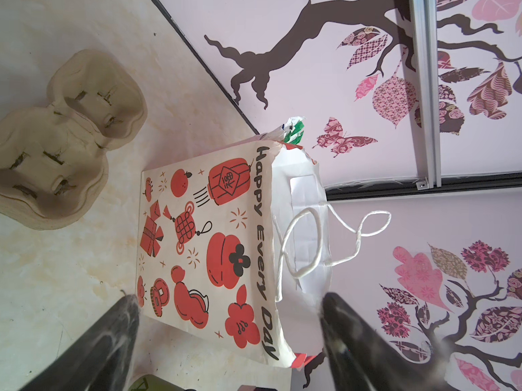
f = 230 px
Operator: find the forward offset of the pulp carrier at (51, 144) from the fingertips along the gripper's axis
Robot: roughly 191 mm
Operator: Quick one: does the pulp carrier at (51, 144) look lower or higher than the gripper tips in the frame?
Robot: higher
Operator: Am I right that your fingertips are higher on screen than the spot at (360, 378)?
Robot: yes
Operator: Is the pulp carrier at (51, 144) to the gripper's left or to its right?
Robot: left
